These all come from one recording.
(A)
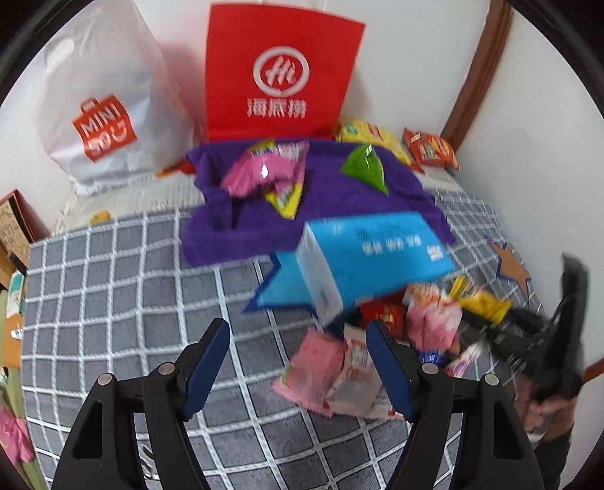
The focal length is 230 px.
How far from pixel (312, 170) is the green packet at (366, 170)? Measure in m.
0.089 m
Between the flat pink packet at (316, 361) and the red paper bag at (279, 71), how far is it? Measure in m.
0.375 m
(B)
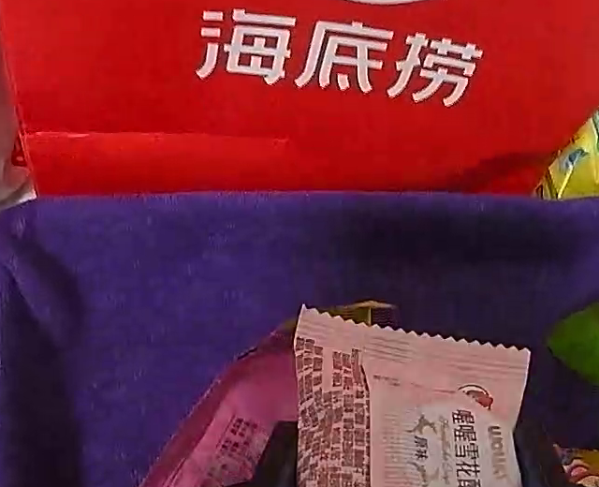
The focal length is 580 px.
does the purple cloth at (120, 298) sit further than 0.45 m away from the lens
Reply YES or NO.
NO
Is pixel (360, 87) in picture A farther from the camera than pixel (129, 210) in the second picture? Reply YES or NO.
YES
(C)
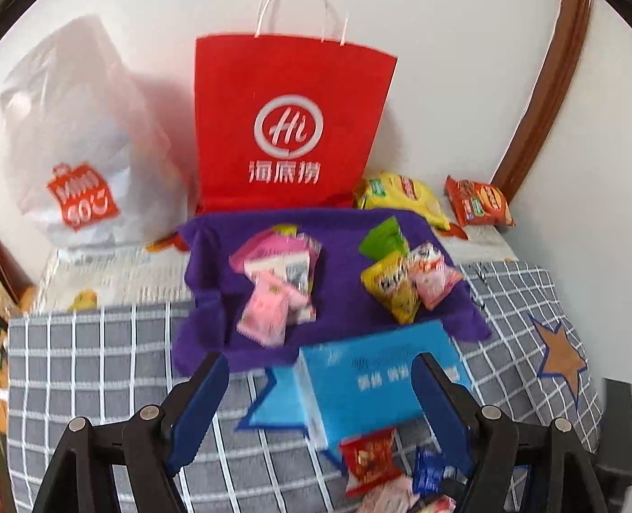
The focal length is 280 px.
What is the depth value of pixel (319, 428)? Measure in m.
0.193 m
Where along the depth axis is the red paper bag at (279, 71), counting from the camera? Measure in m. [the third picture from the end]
0.258 m
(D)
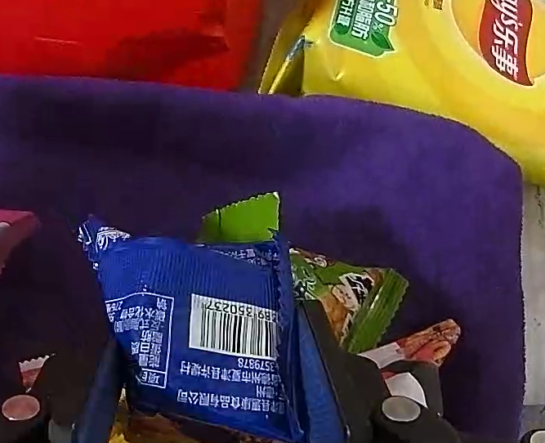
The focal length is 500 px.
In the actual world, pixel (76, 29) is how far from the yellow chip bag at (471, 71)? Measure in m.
0.169 m
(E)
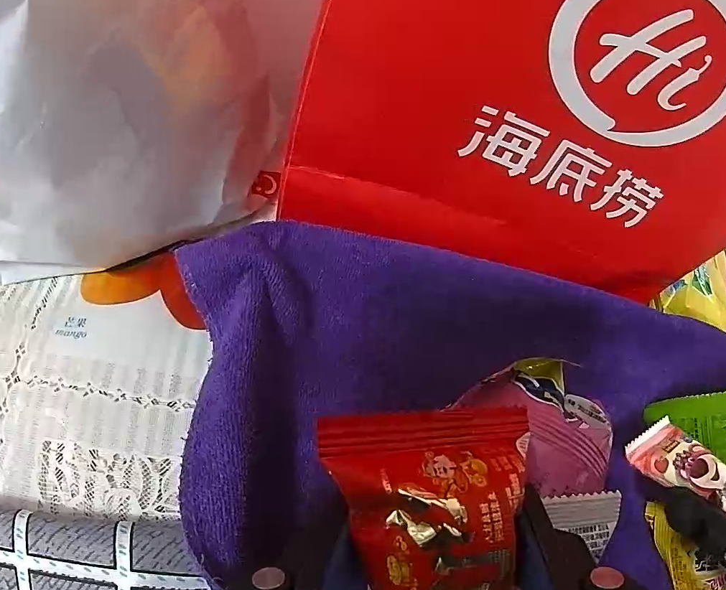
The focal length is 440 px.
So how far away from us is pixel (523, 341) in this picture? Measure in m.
0.210 m
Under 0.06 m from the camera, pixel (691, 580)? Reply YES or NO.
NO
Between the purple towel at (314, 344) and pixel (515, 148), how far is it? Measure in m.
0.113 m
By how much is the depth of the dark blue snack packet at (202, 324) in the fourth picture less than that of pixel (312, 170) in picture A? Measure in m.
0.254 m
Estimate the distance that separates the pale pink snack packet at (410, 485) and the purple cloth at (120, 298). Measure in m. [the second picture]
0.141 m
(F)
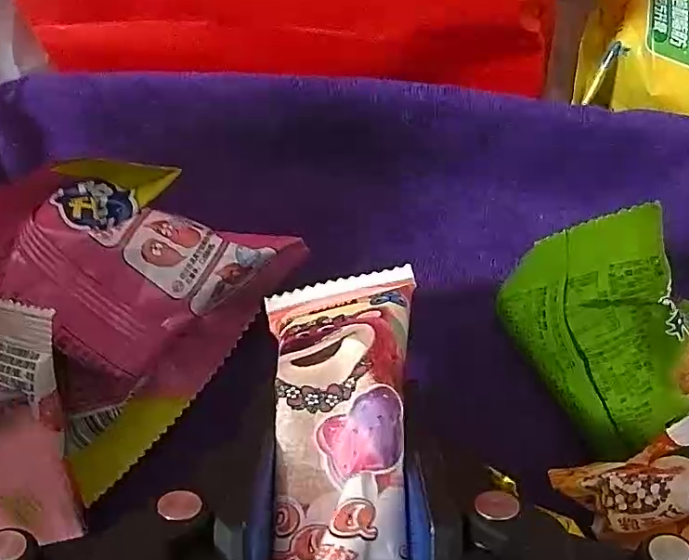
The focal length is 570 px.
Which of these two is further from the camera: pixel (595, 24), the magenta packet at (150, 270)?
pixel (595, 24)
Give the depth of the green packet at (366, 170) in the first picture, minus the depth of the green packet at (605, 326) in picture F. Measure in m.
0.216 m
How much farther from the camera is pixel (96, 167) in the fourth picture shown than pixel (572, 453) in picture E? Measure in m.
0.082 m
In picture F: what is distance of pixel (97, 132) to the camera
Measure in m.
0.217 m
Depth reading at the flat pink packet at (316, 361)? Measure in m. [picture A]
0.172 m
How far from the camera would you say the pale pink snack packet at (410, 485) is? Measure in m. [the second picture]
0.092 m
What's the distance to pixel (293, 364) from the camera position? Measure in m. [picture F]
0.112 m
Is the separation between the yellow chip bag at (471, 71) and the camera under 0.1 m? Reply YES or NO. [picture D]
NO
